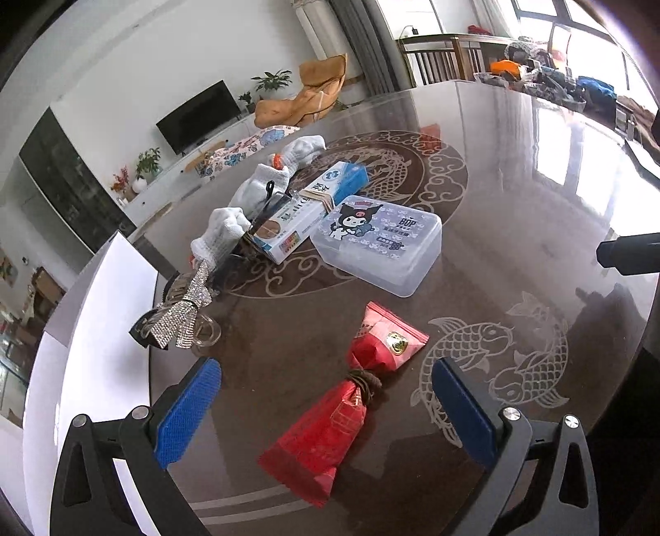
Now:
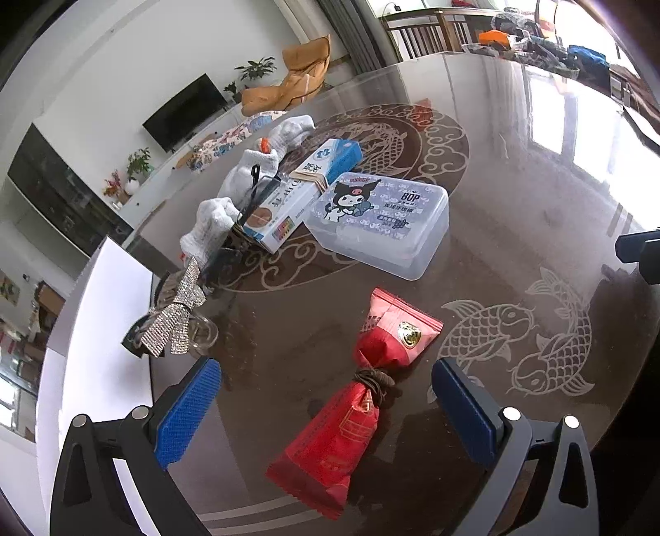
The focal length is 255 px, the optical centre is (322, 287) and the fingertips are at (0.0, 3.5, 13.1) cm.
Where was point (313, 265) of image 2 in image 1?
[314, 278]
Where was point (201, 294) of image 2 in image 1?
[208, 295]
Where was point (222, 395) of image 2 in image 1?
[219, 393]
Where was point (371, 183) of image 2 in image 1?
[373, 207]
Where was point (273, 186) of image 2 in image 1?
[283, 202]
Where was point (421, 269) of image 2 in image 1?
[412, 288]
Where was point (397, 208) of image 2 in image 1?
[394, 231]
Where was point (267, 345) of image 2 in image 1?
[264, 348]
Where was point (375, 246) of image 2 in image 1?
[373, 264]
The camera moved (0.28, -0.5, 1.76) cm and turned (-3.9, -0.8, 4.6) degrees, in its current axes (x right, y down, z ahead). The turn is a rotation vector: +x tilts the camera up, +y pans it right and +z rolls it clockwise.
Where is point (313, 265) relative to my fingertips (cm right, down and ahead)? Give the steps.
In image 1: (314, 278)
Lens distortion: small
Without the rotation = (314, 278) rotated by (3.9, 0.8, -4.6) degrees = (316, 261)
Parallax in y = 261 - 265 = -4 px, too small to triangulate
Depth by eye ≈ 20.0 cm
Right of the camera = (x - centre x) * depth / focal length = (313 - 322) * 20.0 / 255 = -0.7 cm
Down from the camera = (y - centre y) * depth / focal length = (265 - 287) * 20.0 / 255 = -1.7 cm
From the fingertips = (right, down, depth) - fingertips = (-0.7, -1.7, 20.0) - (0.0, 3.5, 13.1) = (-0.7, -5.2, 6.9) cm
Would the fingertips close on that exact spot? no
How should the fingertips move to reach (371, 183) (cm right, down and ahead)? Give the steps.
In image 1: (373, 207)
Lens distortion: small
Without the rotation = (373, 207) rotated by (3.9, 0.8, -4.6) degrees = (371, 183)
Parallax in x = 371 - 371 = 0 px, too small to triangulate
Depth by eye ≈ 17.0 cm
Right of the camera ≈ 3.5 cm
Down from the camera ≈ -7.5 cm
From the fingertips = (right, down, depth) - fingertips = (3.5, -7.5, 17.0) - (0.0, 3.5, 13.1) = (3.5, -11.0, 3.9) cm
Would the fingertips close on that exact spot? no
